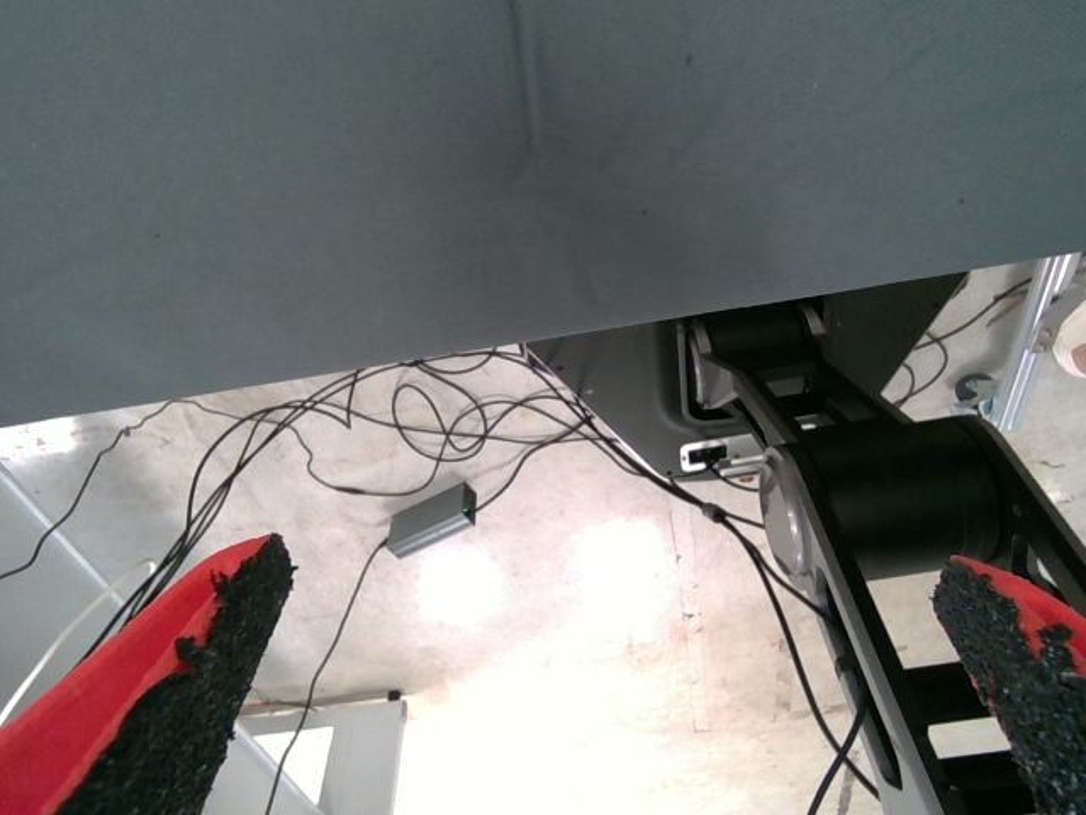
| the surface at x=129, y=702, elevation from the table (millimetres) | 169 |
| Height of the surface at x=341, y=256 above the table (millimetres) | 0 |
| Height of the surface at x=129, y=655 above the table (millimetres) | 164 |
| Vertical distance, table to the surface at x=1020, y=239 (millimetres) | 0 |
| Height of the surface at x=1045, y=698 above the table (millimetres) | 168 |
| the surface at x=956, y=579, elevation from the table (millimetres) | 148 |
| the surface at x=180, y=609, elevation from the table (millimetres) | 157 |
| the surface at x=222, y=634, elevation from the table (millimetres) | 157 |
